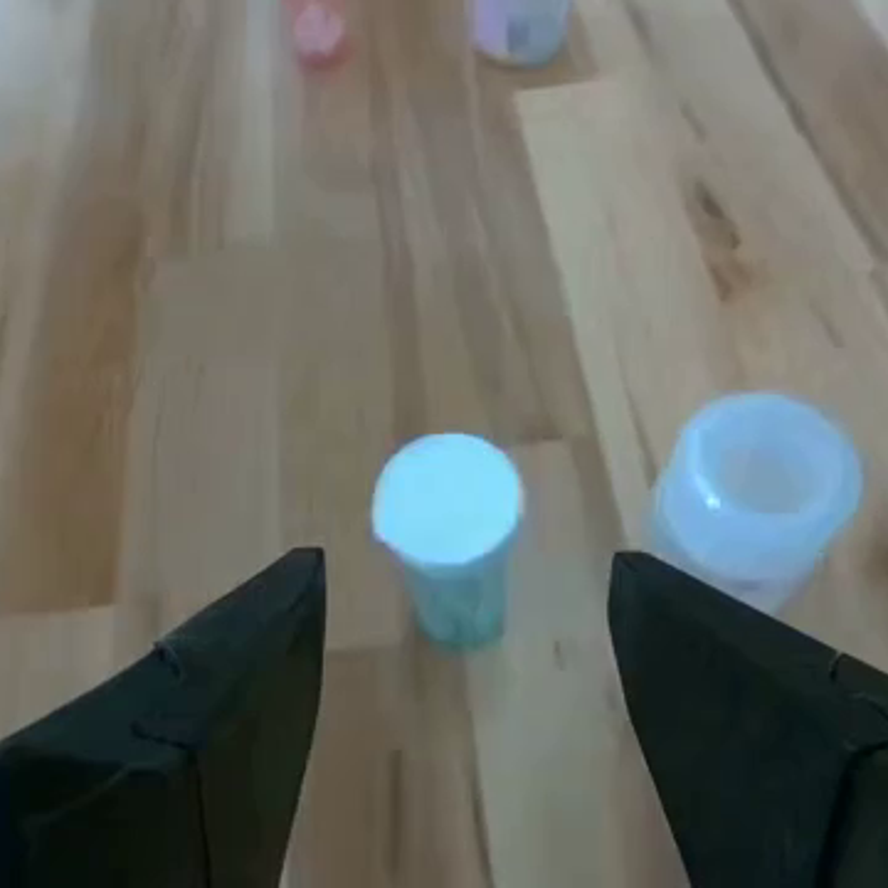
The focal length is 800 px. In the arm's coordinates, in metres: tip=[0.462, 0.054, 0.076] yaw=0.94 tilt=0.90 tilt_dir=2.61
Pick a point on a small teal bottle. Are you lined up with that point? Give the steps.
Small teal bottle: at (447, 536)
Going straight down, the gripper lands at: (500, 727)
Gap right in the image ≈ -0.006 m
Gap up in the image ≈ 0.020 m
Image right, in the arm's axes = (cos(yaw), sin(yaw)) = (cos(0.94), sin(0.94)) = (0.590, 0.808)
Image up, in the arm's axes = (-sin(yaw), cos(yaw)) = (-0.808, 0.590)
Move = gap right × image right + gap up × image up = -0.006 × (0.590, 0.808) + 0.020 × (-0.808, 0.590) = (-0.020, 0.007) m
New position = tip + move = (0.462, 0.054) + (-0.020, 0.007) = (0.442, 0.061) m
Distance to move = √((-0.020)² + 0.007²) = 0.021 m
Lined up (within 0.02 m)? 0.021 ≥ 0.02, so no
